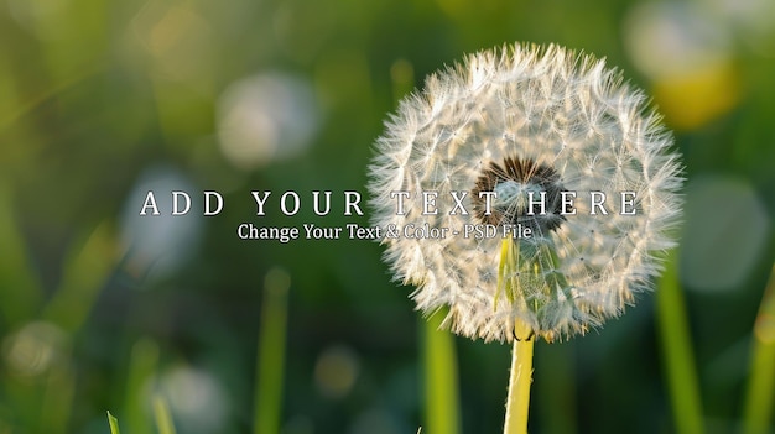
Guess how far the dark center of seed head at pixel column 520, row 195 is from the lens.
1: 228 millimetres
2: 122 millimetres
1

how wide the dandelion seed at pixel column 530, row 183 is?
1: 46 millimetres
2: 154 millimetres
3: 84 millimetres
1

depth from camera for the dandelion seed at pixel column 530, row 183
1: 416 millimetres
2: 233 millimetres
2

